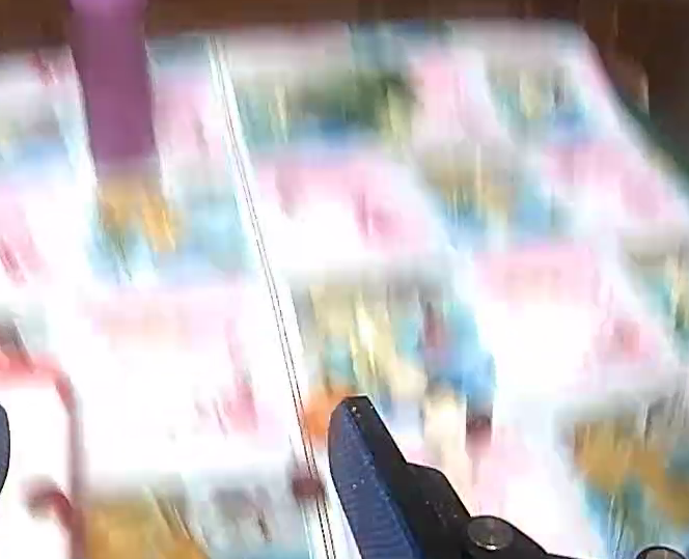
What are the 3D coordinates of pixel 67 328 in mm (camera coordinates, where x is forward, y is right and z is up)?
(411, -189, -36)

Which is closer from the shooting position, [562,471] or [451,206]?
[562,471]

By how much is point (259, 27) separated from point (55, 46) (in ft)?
1.533

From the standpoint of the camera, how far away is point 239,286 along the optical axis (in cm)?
46.0

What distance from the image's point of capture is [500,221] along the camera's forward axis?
1.818 feet

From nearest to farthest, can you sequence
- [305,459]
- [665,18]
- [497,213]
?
[305,459], [497,213], [665,18]

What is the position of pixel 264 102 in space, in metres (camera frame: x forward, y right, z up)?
(0.647, -0.080, 0.184)

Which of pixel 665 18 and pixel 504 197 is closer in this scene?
pixel 504 197

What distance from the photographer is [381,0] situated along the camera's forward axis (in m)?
1.382

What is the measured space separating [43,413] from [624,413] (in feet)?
1.257

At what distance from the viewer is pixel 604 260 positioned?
1.739 feet

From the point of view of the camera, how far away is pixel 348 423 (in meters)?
0.115

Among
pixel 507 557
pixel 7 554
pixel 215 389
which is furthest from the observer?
pixel 215 389

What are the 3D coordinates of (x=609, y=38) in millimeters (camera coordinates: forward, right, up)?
(1564, 762, 620)

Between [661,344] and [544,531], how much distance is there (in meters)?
0.202

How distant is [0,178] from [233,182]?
0.218 meters

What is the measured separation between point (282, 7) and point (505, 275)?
1.057 m

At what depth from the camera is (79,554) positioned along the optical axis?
0.968 feet

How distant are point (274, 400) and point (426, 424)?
0.317 ft

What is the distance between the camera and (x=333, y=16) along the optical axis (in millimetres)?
1378

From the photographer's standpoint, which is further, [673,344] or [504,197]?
[504,197]

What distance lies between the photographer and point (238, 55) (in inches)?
26.86

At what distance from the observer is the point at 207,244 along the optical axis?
492 mm
